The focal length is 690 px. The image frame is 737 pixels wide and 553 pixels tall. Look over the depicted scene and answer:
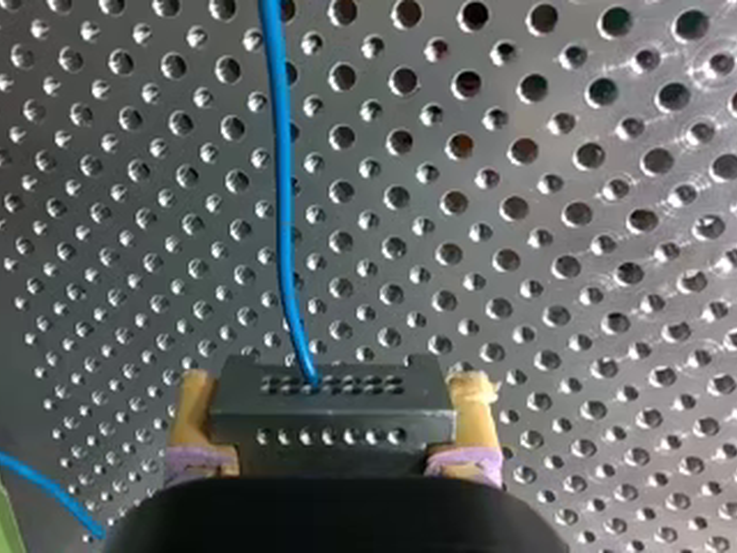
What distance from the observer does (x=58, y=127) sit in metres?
0.259

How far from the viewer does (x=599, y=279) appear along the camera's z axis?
24.7cm

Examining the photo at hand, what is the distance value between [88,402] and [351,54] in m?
0.215

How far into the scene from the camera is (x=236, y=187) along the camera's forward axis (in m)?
0.260

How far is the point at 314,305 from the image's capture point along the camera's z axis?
11.00 inches

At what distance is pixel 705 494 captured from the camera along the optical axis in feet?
0.925

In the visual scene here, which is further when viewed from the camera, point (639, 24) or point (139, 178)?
point (139, 178)

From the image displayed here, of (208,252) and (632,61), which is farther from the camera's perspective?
(208,252)

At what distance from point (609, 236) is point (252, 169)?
0.126 metres

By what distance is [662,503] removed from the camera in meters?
0.288

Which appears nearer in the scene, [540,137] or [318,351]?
[540,137]

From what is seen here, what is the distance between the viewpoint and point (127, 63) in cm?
24.6

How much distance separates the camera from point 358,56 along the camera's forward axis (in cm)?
22.6

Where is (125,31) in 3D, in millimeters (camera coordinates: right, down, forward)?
(-83, -84, 236)

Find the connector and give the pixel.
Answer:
(330, 413)

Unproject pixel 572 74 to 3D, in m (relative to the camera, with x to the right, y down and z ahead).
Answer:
(0.061, -0.061, 0.216)

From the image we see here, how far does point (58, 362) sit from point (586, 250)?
0.793ft

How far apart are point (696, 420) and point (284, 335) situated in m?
0.161
